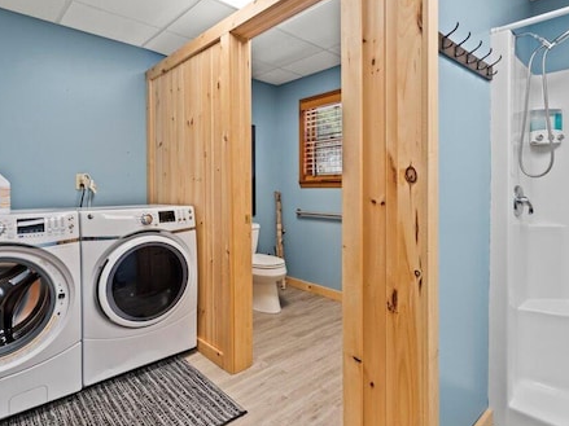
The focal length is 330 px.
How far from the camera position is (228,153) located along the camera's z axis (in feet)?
6.33

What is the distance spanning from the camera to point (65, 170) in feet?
7.77

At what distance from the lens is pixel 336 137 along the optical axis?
10.4 feet

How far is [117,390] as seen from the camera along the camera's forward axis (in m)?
1.90

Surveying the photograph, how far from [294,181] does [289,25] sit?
65.6 inches

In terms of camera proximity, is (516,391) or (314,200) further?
(314,200)

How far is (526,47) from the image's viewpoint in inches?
77.7

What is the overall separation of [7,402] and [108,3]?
221cm

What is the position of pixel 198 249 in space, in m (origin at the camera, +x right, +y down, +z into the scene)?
(-0.58, 0.24, 2.28)

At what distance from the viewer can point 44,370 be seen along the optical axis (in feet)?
5.61

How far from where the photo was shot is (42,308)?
1.72 m

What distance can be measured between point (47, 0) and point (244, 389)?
2.56 meters

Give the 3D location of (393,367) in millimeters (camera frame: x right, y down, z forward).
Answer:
(382, 537, 1224)

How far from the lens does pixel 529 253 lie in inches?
77.6

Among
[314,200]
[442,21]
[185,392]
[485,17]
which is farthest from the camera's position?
[314,200]

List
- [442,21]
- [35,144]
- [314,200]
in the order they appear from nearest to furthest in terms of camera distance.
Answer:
[442,21], [35,144], [314,200]

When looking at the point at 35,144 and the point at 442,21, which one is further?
the point at 35,144

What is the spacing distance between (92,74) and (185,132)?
0.89 metres

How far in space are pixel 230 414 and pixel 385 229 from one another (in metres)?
1.20

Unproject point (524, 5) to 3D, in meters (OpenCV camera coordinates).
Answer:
(1.43, -1.24, 1.92)

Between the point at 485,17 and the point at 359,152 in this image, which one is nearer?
the point at 359,152

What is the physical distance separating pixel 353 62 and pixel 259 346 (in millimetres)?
1918

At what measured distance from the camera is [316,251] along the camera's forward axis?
3.45 m
